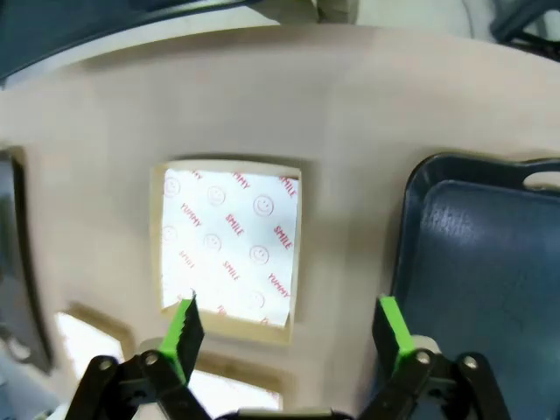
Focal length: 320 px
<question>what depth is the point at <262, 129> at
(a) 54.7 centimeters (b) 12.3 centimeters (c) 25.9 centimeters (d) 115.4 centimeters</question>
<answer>c</answer>
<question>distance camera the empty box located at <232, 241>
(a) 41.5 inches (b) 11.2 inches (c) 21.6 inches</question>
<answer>b</answer>
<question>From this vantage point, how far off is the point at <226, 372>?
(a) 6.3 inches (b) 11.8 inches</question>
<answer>b</answer>
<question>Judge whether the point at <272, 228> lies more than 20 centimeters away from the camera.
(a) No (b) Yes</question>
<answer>b</answer>
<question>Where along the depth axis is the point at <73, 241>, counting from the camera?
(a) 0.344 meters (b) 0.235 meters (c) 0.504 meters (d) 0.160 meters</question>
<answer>a</answer>
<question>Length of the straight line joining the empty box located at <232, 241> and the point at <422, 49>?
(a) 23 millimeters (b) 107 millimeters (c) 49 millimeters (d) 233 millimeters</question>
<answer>d</answer>
